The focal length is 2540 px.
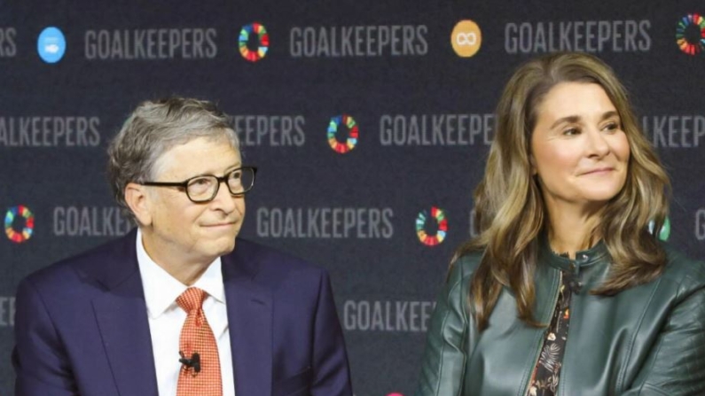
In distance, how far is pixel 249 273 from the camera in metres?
6.02

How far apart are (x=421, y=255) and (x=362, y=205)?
0.26 m

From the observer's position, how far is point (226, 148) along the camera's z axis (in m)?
5.64

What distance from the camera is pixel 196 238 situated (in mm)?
5641

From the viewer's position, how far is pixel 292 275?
6008 millimetres

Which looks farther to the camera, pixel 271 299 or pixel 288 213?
pixel 288 213

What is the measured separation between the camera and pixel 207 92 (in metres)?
8.45

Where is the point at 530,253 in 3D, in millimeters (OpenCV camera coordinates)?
(406, 127, 5777)

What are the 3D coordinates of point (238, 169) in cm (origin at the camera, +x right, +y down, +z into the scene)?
(-26, -6, 566)

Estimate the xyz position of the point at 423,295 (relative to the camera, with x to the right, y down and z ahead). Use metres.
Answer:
(0.23, 0.32, 8.27)

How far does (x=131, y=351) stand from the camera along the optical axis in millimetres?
5680

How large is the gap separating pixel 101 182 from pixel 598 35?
6.10 feet

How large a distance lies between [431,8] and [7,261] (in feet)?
5.90

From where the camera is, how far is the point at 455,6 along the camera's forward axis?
811cm

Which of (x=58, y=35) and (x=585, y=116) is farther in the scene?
(x=58, y=35)

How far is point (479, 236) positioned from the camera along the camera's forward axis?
5973 millimetres

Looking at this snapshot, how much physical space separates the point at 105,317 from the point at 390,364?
276cm

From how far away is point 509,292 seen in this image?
574cm

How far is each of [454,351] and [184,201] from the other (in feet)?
2.30

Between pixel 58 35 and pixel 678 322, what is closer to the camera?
pixel 678 322

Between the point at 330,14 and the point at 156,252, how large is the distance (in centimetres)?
258
